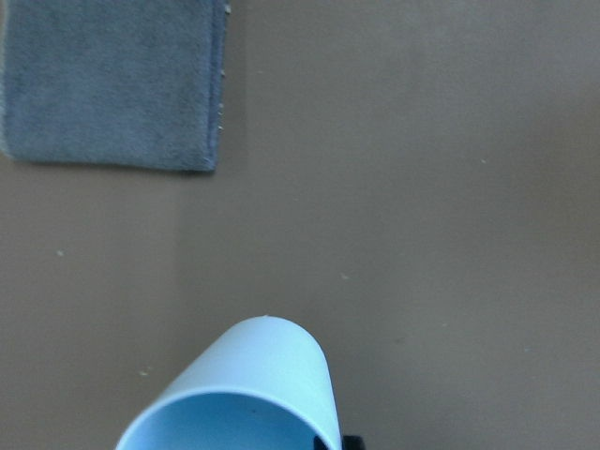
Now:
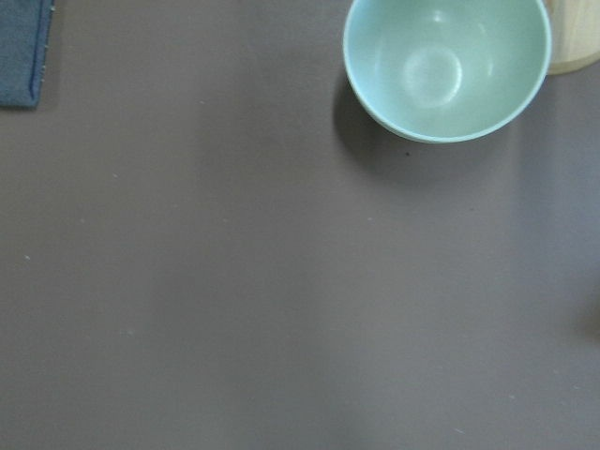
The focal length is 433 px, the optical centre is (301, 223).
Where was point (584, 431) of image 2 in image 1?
out of view
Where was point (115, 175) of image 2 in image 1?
[342, 272]
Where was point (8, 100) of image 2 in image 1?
[176, 163]
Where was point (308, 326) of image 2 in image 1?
out of view
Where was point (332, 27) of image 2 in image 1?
out of view
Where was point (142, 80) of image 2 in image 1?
[379, 122]
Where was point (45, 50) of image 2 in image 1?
[222, 78]
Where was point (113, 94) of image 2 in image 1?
[334, 146]
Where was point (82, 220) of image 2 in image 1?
hidden
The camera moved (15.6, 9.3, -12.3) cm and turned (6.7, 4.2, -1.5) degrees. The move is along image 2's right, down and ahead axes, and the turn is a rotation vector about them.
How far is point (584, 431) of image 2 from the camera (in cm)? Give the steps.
Same point in image 1: out of view, so can't triangulate
Estimated depth ≈ 32.4 cm
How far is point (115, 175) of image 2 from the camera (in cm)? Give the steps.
Same point in image 1: (342, 272)
Lens distortion: small
Corrected for the turn = (342, 272) rotated by (-6.7, -4.2, 1.5) degrees = (309, 325)
Shift in x = 309 − 115 = 194 px
Pixels from centre = 309 − 301 = 8 px
Depth = (focal length × move right − pixels from centre × move ahead) / shift = (433 × 15.6 − 8 × (-12.3)) / 194 = (6754.8 − (-98.4)) / 194 = 6853.2 / 194 = 35.3 cm
